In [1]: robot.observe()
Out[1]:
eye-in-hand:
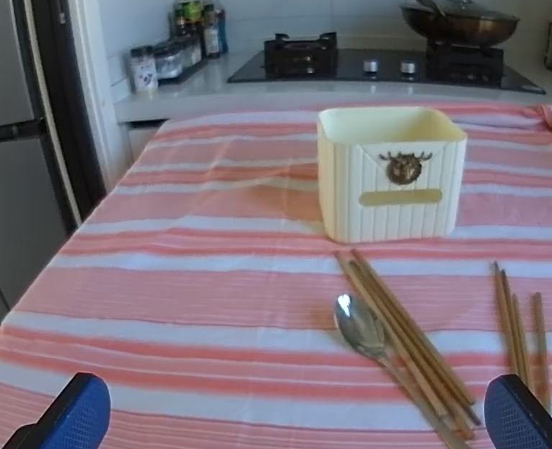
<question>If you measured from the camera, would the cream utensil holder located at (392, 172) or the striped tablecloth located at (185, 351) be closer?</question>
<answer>the striped tablecloth</answer>
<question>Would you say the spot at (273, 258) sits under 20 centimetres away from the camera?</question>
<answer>nope</answer>
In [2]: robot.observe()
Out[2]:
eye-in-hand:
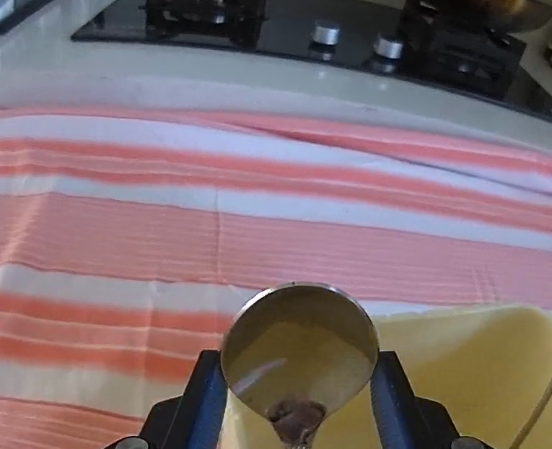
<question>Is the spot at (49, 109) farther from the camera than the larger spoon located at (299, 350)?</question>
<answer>yep</answer>
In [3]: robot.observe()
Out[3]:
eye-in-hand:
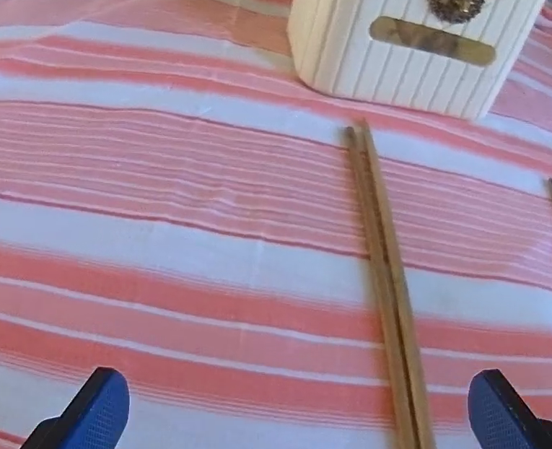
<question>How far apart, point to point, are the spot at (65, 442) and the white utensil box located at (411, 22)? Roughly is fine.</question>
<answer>28 centimetres</answer>
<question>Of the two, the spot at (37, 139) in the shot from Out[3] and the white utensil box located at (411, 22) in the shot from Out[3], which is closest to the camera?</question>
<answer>the spot at (37, 139) in the shot from Out[3]</answer>
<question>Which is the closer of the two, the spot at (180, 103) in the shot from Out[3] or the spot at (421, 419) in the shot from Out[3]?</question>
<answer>the spot at (421, 419) in the shot from Out[3]</answer>
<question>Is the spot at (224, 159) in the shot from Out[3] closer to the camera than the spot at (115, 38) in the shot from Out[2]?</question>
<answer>yep</answer>
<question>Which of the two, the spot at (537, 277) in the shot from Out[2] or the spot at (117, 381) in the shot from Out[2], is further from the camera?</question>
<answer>the spot at (537, 277) in the shot from Out[2]</answer>
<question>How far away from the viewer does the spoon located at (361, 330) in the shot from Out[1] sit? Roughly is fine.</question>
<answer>37 centimetres</answer>
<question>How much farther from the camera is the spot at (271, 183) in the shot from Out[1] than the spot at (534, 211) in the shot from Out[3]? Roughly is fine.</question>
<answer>39 centimetres</answer>
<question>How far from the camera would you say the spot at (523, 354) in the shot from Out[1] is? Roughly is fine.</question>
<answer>34 centimetres</answer>
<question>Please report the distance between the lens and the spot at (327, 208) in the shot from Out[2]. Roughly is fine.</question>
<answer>40 centimetres</answer>
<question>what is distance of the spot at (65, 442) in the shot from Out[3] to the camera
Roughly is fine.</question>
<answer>8 centimetres</answer>
